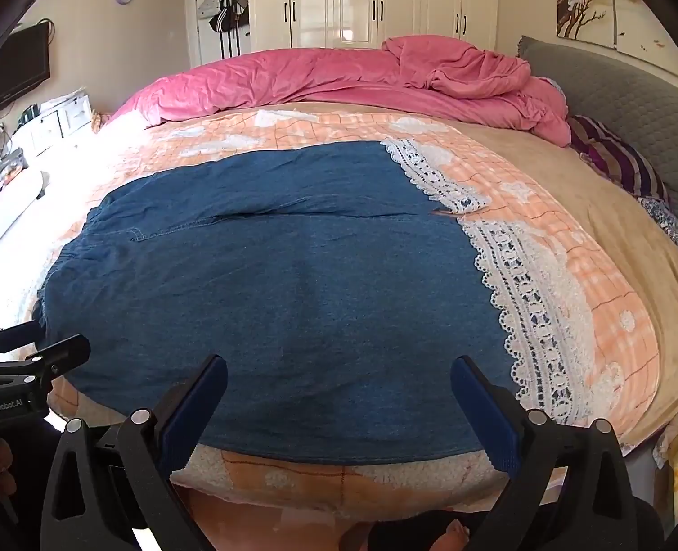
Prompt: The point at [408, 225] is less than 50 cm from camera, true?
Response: Yes

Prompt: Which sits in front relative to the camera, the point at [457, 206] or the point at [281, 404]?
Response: The closer one is the point at [281, 404].

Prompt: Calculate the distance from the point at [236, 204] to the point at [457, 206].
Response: Somewhere around 23.1 cm.

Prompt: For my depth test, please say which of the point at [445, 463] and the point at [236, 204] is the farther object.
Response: Farther: the point at [236, 204]

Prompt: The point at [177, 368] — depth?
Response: Depth: 14.6 cm.

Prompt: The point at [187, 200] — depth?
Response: Somewhere near 28.5 cm.

